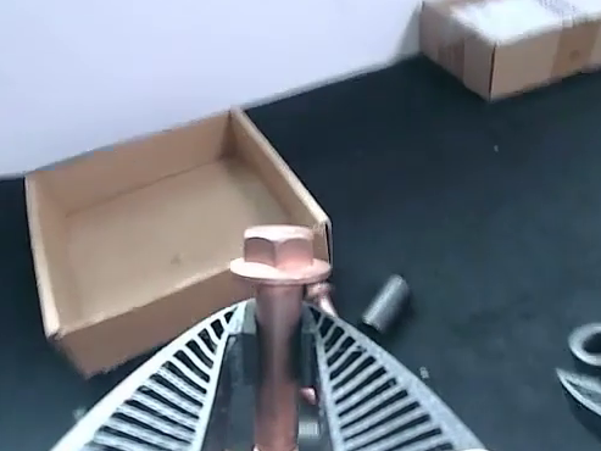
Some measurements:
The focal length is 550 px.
**Question:** What's the camera's distance to the held bolt seen at (270, 350)? Report lengths in metres.
**Answer:** 0.114 m

**Question:** Q: distance between the held bolt seen at (270, 350) and the box seen at (170, 230)? Report lengths in metres.
**Answer:** 0.266 m

**Question:** Under 0.2 m from the camera, the spot at (504, 248)? Answer yes or no.
**Answer:** no

**Question:** What is the depth value of the spot at (56, 70)? Report lengths in metres.
**Answer:** 0.427 m

**Question:** What is the direct line distance between the spot at (504, 248) and the spot at (256, 365)? Report lengths in metres.
**Answer:** 0.268 m

**Question:** what is distance of the box seen at (170, 230) to the camera
Report lengths in metres.
**Answer:** 0.367 m

**Question:** At what distance from the camera does the spot at (595, 49) appear? Report lengths in metres.
**Answer:** 0.503 m

**Question:** Tell which is farther away: the spot at (256, 365) or the spot at (485, 243).
**Answer:** the spot at (485, 243)

